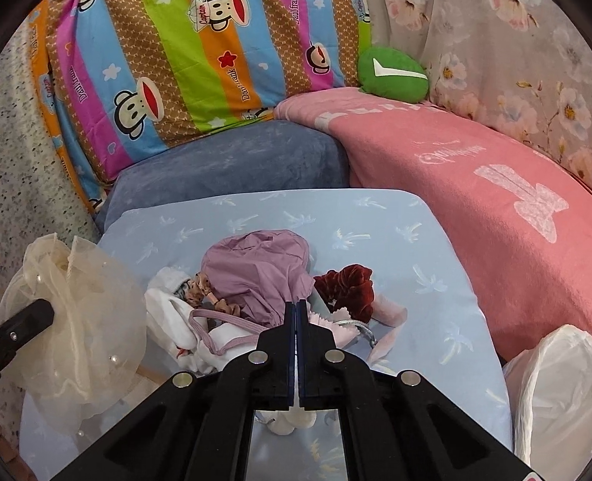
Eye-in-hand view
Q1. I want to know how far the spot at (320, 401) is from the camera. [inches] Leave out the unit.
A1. 2.5

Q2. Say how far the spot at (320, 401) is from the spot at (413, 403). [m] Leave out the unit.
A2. 0.030

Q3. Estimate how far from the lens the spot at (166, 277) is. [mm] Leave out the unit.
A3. 245

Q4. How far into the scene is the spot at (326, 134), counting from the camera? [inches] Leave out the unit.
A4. 27.4

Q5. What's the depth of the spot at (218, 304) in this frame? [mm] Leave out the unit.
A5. 200

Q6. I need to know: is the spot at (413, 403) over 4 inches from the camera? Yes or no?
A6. No

